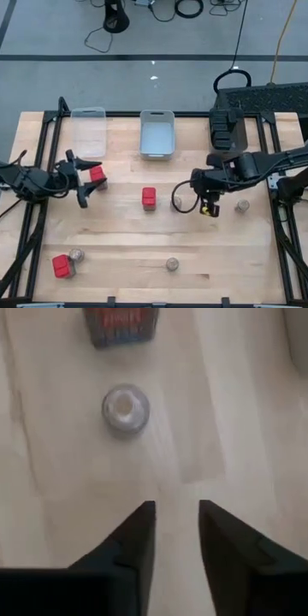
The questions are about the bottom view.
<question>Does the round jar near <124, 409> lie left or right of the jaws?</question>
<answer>Left.</answer>
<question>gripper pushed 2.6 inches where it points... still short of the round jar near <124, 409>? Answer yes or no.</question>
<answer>yes</answer>
